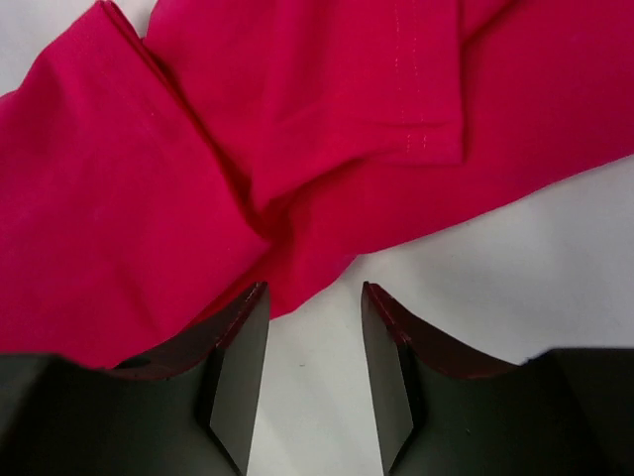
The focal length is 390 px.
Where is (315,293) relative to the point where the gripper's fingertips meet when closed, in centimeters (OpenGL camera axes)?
(0.1, -0.9, -5.6)

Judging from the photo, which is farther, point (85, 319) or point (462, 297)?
point (85, 319)

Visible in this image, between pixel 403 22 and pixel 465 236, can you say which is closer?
pixel 403 22

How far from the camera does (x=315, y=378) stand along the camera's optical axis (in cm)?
24.8

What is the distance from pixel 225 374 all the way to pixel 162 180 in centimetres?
15.2

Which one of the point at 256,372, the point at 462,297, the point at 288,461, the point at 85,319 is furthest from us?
the point at 288,461

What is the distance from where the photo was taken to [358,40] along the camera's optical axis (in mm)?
160

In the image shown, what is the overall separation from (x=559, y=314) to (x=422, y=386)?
0.13 metres

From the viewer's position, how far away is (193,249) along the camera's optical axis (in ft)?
0.70

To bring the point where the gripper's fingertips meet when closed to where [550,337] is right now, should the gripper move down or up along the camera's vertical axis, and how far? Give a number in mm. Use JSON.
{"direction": "down", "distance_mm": 23}

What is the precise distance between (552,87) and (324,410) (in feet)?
0.71

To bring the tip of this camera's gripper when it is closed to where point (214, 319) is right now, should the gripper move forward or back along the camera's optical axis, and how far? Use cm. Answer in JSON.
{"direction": "back", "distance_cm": 4.5}

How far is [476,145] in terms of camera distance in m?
0.15

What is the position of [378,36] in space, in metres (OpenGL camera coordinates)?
(0.026, 0.080, -0.155)

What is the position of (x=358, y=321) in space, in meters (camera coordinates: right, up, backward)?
(0.025, -0.047, -0.216)

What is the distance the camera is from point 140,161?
0.694ft

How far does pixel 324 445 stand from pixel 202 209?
18.1 cm

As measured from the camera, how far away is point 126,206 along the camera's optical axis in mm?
219

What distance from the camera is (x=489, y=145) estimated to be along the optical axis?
15.1cm

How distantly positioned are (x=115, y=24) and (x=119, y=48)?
11mm

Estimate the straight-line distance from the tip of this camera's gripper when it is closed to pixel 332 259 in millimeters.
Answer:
48

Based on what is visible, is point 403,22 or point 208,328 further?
point 403,22

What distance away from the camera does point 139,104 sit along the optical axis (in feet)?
0.67

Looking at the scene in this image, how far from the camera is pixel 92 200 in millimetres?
221

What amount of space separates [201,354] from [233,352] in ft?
0.05

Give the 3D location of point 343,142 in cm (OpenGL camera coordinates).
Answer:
(1.3, 4.1, -17.2)

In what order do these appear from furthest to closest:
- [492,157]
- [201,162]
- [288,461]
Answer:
[288,461], [201,162], [492,157]
